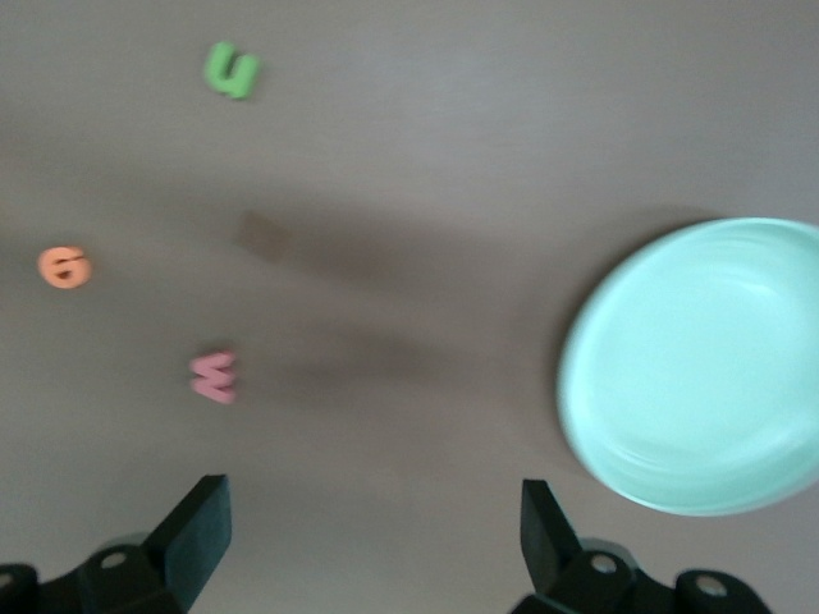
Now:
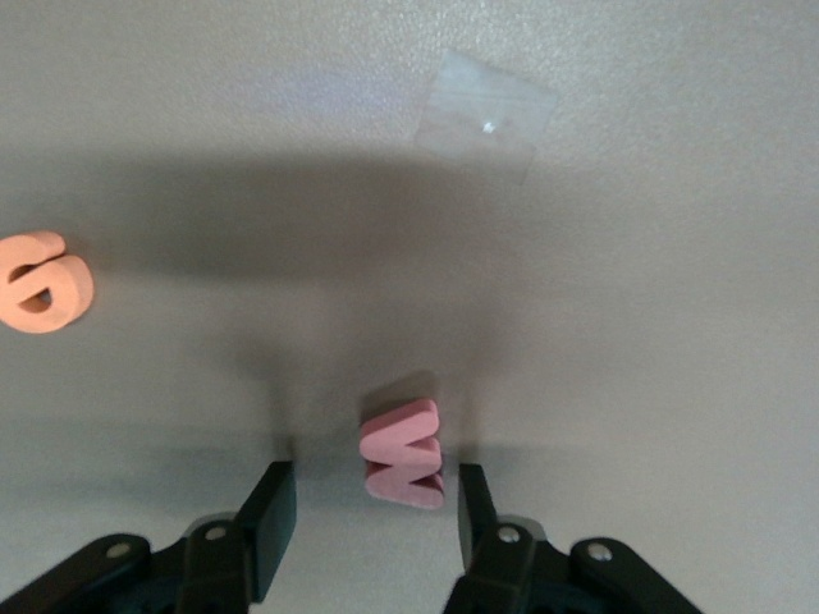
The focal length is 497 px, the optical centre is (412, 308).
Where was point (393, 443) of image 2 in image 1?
[208, 365]
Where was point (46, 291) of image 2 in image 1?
[69, 272]
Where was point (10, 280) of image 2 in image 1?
[53, 264]
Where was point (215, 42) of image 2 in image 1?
[159, 189]
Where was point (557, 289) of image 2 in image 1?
[289, 310]
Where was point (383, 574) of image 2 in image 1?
[200, 438]
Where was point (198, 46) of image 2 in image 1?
[152, 189]
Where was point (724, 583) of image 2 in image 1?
[371, 475]
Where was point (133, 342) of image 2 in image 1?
[101, 299]
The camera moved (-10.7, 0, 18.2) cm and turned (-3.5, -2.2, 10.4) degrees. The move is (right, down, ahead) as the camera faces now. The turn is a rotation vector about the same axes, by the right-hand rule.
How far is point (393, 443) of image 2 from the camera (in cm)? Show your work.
Same point in image 1: (208, 365)
Lens distortion: small
With the camera's turn undone = (208, 365) rotated by (3.5, 2.2, -10.4) degrees = (242, 367)
Parallax in x = 242 - 393 = -151 px
Pixels from centre = 242 - 412 = -170 px
Depth = (focal length · move right - pixels from centre · move ahead) / parallax = (497 · (-10.7) - (-170) · 18.2) / (-151) = (-5317.9 - (-3094)) / (-151) = -2223.9 / (-151) = 14.7 cm
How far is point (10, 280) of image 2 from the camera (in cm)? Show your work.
Same point in image 1: (53, 264)
Lens distortion: small
With the camera's turn undone = (53, 264) rotated by (3.5, 2.2, -10.4) degrees = (75, 297)
Parallax in x = 75 - 10 = 65 px
Pixels from centre = 75 - 412 = -337 px
Depth = (focal length · move right - pixels from centre · move ahead) / parallax = (497 · (-10.7) - (-337) · 18.2) / 65 = (-5317.9 - (-6133.4)) / 65 = 815.5 / 65 = 12.5 cm
